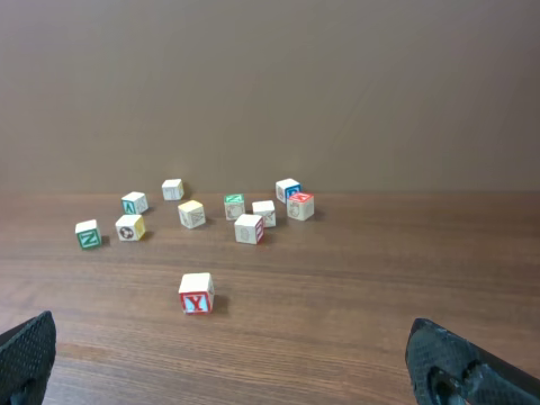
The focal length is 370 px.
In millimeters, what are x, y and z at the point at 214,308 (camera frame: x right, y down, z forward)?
(-60, 114, 387)

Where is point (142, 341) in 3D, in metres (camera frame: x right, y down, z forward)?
(-0.126, 0.137, 0.348)

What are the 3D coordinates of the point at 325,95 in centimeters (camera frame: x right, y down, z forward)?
(8.3, -16.4, 56.9)

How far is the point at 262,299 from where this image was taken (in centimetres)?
39.7

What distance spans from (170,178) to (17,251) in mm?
280

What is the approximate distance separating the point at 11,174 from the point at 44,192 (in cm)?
8.4

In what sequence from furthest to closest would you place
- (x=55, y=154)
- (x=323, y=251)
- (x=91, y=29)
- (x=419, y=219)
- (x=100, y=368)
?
(x=55, y=154), (x=91, y=29), (x=419, y=219), (x=323, y=251), (x=100, y=368)

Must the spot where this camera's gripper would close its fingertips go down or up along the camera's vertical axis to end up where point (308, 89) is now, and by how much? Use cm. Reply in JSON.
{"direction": "up", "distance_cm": 20.8}

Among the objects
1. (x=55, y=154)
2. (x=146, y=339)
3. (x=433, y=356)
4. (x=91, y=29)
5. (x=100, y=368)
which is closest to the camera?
(x=433, y=356)

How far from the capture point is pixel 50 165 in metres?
0.711

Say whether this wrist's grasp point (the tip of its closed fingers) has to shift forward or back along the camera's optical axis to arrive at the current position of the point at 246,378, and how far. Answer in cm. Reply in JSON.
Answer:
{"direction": "forward", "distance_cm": 21.2}

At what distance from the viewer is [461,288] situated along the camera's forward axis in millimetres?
395

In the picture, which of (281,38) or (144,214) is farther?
(144,214)

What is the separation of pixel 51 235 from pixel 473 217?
0.636 m

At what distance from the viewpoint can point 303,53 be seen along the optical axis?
1.791 feet

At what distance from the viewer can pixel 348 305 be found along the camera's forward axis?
381 millimetres

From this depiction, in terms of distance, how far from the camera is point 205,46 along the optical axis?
1.845 feet

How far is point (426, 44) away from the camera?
1.701 feet

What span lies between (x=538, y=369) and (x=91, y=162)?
712 mm

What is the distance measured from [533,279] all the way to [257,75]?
435 mm

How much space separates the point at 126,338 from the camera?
354 millimetres

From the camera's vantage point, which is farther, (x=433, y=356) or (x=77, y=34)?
(x=77, y=34)

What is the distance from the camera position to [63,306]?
15.85 inches

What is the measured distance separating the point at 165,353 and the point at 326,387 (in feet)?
0.484

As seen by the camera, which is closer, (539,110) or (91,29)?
(539,110)

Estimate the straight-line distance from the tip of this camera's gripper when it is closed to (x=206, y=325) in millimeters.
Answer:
291

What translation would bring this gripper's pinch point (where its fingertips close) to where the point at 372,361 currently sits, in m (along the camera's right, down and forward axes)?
(0.096, 0.099, 0.222)
